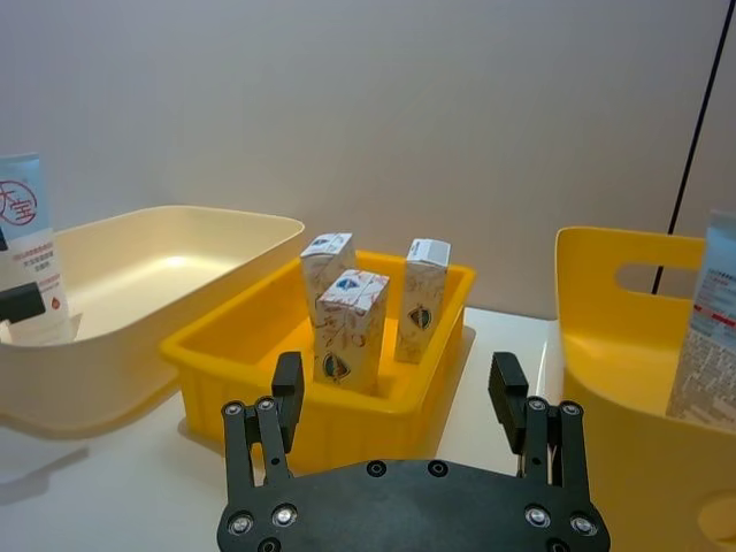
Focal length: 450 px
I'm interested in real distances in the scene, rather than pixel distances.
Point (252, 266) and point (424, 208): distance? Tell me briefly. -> The straight-line distance between point (252, 266) and point (424, 208) is 20 centimetres.
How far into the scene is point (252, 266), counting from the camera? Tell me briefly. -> Point (252, 266) is at a depth of 44 centimetres.
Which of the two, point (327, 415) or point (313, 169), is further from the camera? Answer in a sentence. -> Of point (327, 415) and point (313, 169), the one sitting further away is point (313, 169).
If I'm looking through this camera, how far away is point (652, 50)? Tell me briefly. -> Point (652, 50) is at a depth of 39 centimetres.
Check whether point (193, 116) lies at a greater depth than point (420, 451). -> Yes.
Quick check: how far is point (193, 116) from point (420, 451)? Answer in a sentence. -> A straight line from point (193, 116) to point (420, 451) would be 50 centimetres long.
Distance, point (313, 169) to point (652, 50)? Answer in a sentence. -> The direct distance between point (313, 169) and point (652, 50) works out to 36 centimetres.
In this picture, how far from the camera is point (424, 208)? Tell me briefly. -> The photo places point (424, 208) at a depth of 51 centimetres.
